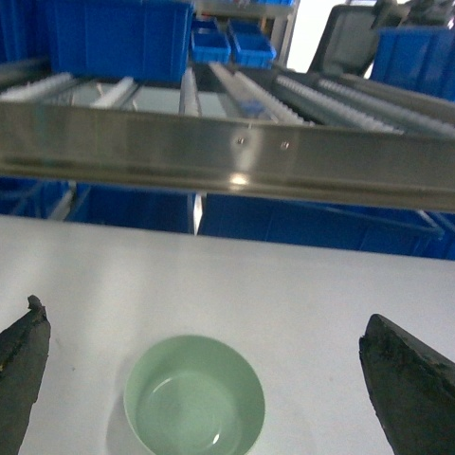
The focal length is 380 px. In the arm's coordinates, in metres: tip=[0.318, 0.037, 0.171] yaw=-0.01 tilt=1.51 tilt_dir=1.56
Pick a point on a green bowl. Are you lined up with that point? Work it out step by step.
Green bowl: pixel (194, 397)
Spot straight below the gripper: below the picture
Error right in the picture ≈ 0.022 m
Error up in the picture ≈ 0.143 m
Picture right, in the arm's axes = (cos(yaw), sin(yaw)) = (cos(-0.01), sin(-0.01)) = (1.000, -0.010)
Picture up, in the arm's axes = (-sin(yaw), cos(yaw)) = (0.010, 1.000)
Move = error right × picture right + error up × picture up = 0.022 × (1.000, -0.010) + 0.143 × (0.010, 1.000) = (0.023, 0.143) m
Target = tip + move = (0.318, 0.037) + (0.023, 0.143) = (0.341, 0.180) m
Length of the move = √(0.023² + 0.143²) = 0.145 m
Lined up (within 0.02 m)? 0.145 ≥ 0.02, so no
